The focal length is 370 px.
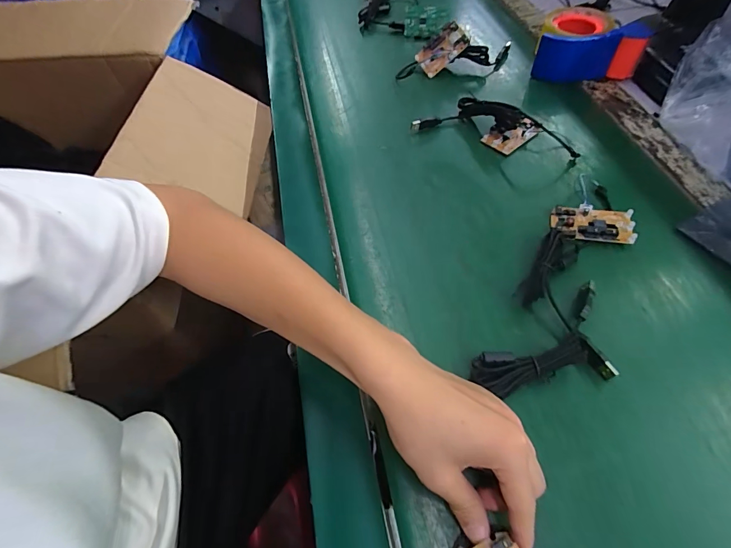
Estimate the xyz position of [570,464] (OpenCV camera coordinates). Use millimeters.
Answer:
(160, 149, 291)

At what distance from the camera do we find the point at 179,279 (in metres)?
0.31

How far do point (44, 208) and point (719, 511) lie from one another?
0.50 meters

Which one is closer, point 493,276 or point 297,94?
point 493,276

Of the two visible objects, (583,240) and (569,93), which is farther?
(569,93)

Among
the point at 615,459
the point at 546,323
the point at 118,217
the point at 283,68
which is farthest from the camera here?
the point at 283,68

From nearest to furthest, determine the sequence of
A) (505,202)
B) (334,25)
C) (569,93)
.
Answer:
(505,202)
(569,93)
(334,25)

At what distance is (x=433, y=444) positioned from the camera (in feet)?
0.78

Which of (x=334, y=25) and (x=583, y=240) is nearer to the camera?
(x=583, y=240)

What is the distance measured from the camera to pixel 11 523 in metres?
0.23

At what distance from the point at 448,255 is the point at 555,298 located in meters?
0.11

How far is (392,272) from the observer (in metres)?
0.40

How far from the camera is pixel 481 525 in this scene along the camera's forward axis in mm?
257

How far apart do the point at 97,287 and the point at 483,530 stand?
0.31 metres

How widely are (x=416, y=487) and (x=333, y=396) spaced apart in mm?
98

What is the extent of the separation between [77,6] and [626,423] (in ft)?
3.56

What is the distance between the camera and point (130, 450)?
0.41 metres

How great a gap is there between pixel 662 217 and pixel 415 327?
320 mm

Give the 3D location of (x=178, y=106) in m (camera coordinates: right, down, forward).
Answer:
(-0.269, -0.241, 0.535)

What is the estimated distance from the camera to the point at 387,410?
0.814 feet

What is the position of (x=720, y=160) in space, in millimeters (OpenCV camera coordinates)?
(432, -138, 452)

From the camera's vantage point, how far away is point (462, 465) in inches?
9.56

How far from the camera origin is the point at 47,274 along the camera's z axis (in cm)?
22.1
